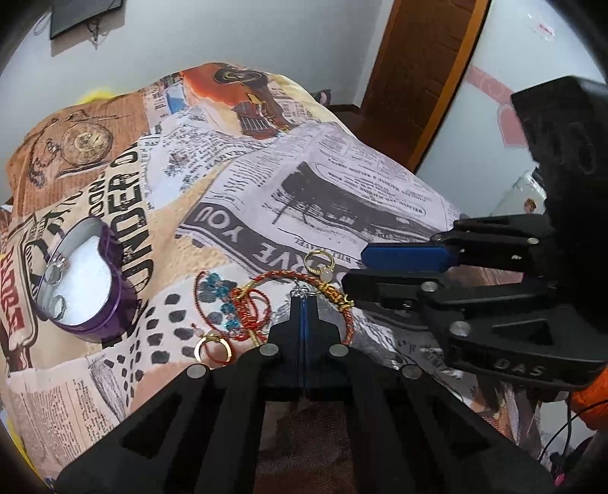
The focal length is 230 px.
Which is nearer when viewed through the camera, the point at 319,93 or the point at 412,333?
the point at 412,333

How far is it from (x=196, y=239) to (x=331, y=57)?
1.910 meters

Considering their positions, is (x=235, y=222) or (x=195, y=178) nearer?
(x=235, y=222)

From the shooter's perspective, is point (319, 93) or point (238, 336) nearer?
point (238, 336)

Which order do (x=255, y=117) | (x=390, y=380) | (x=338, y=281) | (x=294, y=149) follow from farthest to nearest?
1. (x=255, y=117)
2. (x=294, y=149)
3. (x=338, y=281)
4. (x=390, y=380)

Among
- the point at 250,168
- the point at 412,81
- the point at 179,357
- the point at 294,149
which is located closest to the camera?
the point at 179,357

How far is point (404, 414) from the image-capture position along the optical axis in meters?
0.050

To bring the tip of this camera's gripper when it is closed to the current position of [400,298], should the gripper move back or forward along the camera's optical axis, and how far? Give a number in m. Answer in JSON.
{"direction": "back", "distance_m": 0.034}

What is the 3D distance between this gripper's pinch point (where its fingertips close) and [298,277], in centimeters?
2.0

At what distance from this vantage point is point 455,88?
0.728 m

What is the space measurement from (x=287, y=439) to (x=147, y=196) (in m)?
0.236

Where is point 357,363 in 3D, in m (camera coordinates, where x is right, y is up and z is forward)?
(0.018, -0.041, 0.072)

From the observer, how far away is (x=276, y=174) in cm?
20.7

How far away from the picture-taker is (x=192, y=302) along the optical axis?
0.392 feet

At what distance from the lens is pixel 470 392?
0.082 meters

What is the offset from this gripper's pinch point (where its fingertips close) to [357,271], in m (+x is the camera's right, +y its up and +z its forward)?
(0.028, 0.021, -0.012)

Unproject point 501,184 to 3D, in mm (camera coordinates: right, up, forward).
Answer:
(897, 278, 757)

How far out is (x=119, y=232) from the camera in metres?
0.170

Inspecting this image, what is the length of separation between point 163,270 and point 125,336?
63 millimetres

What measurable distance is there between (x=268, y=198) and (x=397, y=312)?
0.133m

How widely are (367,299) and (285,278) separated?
0.051 m

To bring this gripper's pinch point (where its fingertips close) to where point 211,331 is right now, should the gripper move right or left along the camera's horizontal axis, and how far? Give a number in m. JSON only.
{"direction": "left", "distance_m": 0.050}

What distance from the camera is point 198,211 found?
0.166 m

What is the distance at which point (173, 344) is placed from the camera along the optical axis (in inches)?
4.01

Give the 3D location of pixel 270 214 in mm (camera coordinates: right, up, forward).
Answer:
(-26, 24, 181)

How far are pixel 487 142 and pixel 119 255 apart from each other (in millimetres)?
1245

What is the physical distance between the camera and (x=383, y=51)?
4.488 feet
